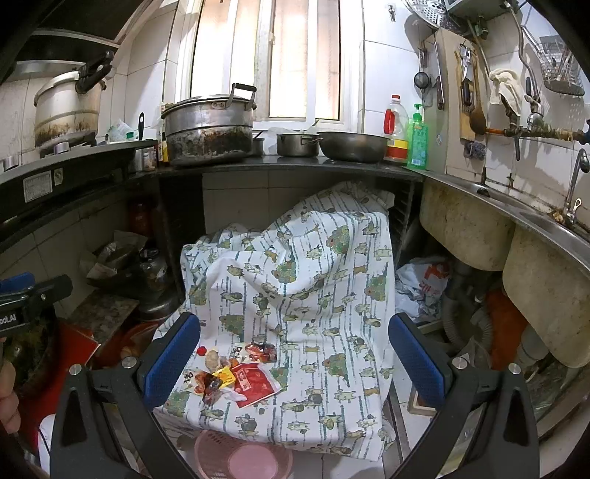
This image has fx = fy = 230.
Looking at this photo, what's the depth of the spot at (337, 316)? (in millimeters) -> Approx. 627 mm.
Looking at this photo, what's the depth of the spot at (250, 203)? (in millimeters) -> Approx. 925 mm.
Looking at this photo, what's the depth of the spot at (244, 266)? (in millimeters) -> Approx. 499 mm.
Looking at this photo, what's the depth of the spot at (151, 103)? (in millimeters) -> Approx. 717 mm.
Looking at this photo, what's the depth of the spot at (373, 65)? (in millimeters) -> Approx. 631 mm.
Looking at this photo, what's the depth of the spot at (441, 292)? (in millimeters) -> Approx. 607 mm.
